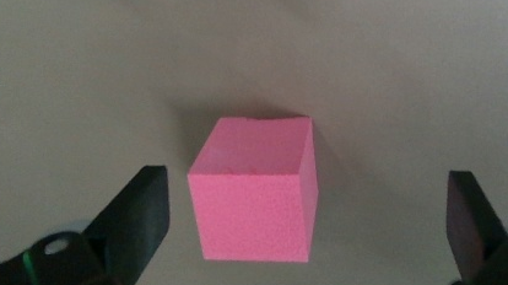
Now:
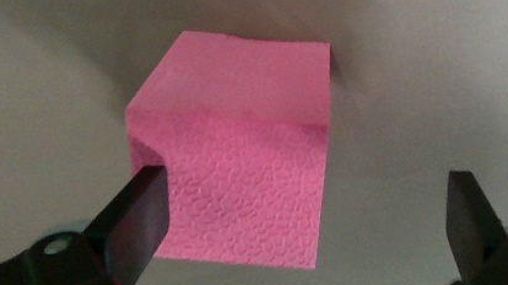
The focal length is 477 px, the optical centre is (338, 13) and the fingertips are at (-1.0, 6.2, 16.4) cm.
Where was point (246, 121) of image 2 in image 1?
[253, 175]
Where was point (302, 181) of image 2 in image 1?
[289, 207]
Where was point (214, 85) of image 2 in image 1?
[236, 154]
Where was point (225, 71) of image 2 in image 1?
[243, 144]
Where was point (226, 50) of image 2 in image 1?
[245, 129]
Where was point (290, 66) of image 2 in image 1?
[284, 137]
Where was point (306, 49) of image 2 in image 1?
[294, 123]
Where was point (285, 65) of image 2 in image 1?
[281, 137]
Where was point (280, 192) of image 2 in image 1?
[278, 215]
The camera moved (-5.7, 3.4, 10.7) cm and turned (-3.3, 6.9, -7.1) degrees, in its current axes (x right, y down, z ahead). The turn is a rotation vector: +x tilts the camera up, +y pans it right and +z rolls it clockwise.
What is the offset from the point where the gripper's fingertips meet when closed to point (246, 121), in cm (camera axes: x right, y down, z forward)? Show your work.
Match in image 1: (253, 175)
Lens distortion: small
Without the rotation = (253, 175) rotated by (3.3, -6.9, 7.1) degrees = (176, 134)
Parallax in x = 176 - 246 = -70 px
Pixels from centre = 176 - 338 = -162 px
Depth = (focal length * move right - pixels from centre * move ahead) / parallax = (477 * (-5.7) - (-162) * 10.7) / (-70) = (-2718.9 - (-1733.4)) / (-70) = -985.5 / (-70) = 14.1 cm
Right of the camera = (x - centre x) * depth / focal length = (246 - 338) * 14.1 / 477 = -2.7 cm
Down from the camera = (y - centre y) * depth / focal length = (121 - 13) * 14.1 / 477 = 3.2 cm
From the fingertips = (right, down, depth) - fingertips = (-2.7, 3.2, 14.1) - (-1.0, 6.2, 16.4) = (-1.7, -3.0, -2.3) cm
Between the fingers? no
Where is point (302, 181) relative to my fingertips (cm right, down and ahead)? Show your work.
Match in image 1: (289, 207)
Lens distortion: small
Without the rotation = (289, 207) rotated by (3.3, -6.9, 7.1) degrees = (210, 169)
Parallax in x = 210 - 302 = -92 px
Pixels from centre = 210 - 338 = -128 px
Depth = (focal length * move right - pixels from centre * move ahead) / parallax = (477 * (-5.7) - (-128) * 10.7) / (-92) = (-2718.9 - (-1369.6)) / (-92) = -1349.3 / (-92) = 14.7 cm
Right of the camera = (x - centre x) * depth / focal length = (302 - 338) * 14.7 / 477 = -1.1 cm
Down from the camera = (y - centre y) * depth / focal length = (181 - 13) * 14.7 / 477 = 5.2 cm
From the fingertips = (right, down, depth) - fingertips = (-1.1, 5.2, 14.7) - (-1.0, 6.2, 16.4) = (-0.1, -1.0, -1.7) cm
Between the fingers? maybe
